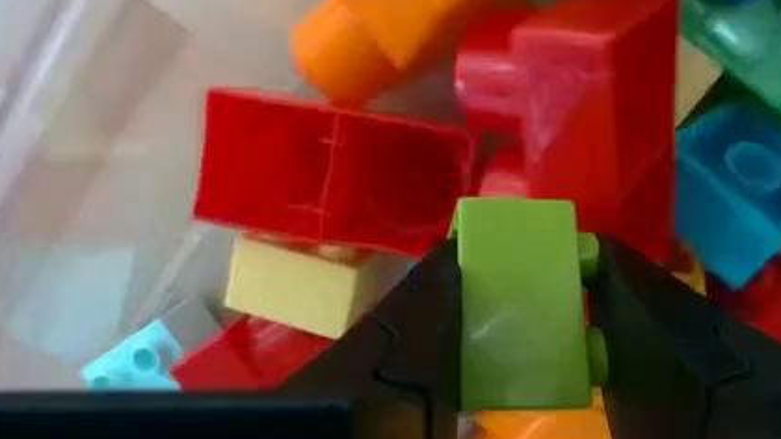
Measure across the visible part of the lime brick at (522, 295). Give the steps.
Real size ≈ 3.1 cm
Opposite edges: (519, 199), (527, 408)
Size in pixels = √((527 − 519)² + (408 − 199)²) = 209 px
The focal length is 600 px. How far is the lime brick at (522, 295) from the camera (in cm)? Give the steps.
Depth = focal length × real size / size in pixels = 600 × 3.1 / 209 = 8.9 cm
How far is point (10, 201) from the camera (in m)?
0.194
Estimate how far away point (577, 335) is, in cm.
8.8
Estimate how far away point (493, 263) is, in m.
0.092
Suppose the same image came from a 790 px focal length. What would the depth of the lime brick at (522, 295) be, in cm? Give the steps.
Depth = focal length × real size / size in pixels = 790 × 3.1 / 209 = 11.7 cm
